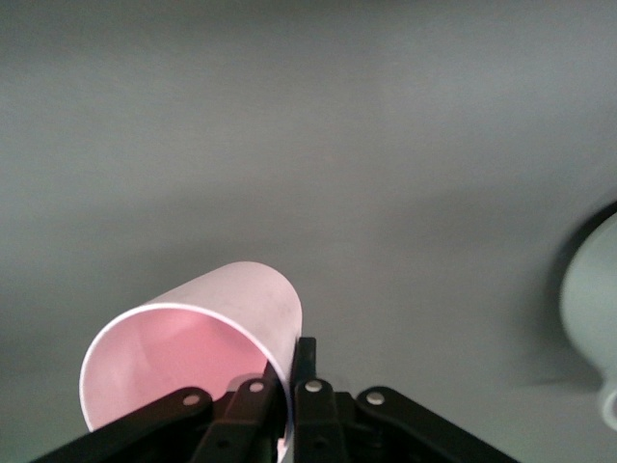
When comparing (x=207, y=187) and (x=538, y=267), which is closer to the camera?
(x=207, y=187)

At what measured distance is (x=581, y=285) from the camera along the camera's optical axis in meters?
0.415

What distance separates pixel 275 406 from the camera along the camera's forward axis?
0.120m

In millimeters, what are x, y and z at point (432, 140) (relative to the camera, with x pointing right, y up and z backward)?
(132, 101, -405)

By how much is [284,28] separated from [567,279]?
423 mm

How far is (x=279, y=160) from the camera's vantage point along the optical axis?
414 mm

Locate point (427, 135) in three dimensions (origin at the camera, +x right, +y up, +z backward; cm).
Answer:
(12.6, 10.5, -40.3)

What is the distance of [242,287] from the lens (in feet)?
0.494

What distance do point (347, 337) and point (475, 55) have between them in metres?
0.360

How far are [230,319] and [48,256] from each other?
0.444 m

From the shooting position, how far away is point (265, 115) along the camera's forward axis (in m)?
0.397

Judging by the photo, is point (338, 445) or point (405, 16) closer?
point (338, 445)

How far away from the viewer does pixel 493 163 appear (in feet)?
1.354

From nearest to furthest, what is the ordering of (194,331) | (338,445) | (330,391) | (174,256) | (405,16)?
(338,445)
(330,391)
(194,331)
(405,16)
(174,256)

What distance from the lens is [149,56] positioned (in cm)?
37.8

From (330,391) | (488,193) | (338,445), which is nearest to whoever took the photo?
(338,445)

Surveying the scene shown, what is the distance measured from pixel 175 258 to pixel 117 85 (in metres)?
0.201

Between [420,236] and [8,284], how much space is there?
52.0cm

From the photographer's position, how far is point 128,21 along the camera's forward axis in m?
0.367

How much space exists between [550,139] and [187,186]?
1.332 feet

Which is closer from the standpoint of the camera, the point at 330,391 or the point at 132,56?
the point at 330,391

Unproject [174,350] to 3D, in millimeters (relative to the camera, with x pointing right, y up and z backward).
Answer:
(-66, -57, -180)

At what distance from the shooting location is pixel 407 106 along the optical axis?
0.393 m
